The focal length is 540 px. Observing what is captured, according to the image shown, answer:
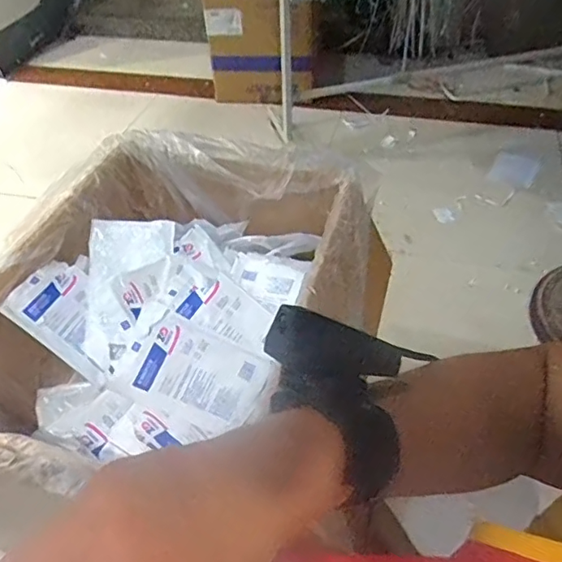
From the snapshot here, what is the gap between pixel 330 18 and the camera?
8.474ft

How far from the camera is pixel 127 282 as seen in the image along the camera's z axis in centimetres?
75.2

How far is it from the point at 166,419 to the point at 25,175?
71.78 inches

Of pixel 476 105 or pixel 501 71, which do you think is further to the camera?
pixel 476 105

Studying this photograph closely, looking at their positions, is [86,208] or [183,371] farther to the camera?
[86,208]

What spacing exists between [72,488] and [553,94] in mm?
2628

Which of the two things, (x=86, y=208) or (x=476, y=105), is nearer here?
(x=86, y=208)

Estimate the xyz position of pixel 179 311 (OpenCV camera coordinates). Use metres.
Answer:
(-0.143, 0.043, 0.756)

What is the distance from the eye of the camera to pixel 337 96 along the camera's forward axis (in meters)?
2.206

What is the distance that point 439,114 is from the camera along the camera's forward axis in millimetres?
2561

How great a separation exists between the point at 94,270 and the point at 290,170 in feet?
1.152

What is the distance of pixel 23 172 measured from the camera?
7.184 feet

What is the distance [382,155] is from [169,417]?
164.0 cm

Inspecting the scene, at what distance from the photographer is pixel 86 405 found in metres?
0.789

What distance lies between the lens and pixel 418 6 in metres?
2.556

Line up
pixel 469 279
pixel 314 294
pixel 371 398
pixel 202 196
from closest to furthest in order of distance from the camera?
pixel 371 398 < pixel 314 294 < pixel 202 196 < pixel 469 279

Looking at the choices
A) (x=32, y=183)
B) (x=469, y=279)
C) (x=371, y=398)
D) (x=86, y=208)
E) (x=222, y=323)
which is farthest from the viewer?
(x=32, y=183)

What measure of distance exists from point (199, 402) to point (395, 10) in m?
2.330

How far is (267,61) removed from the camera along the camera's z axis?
1963mm

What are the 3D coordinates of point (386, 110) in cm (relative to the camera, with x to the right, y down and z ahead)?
(44.3, -71.4, 225.9)

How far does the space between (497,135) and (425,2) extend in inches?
38.39

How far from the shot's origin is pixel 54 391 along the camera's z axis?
0.790 m

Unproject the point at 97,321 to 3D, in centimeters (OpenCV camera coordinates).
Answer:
(-27.6, 6.1, 81.5)
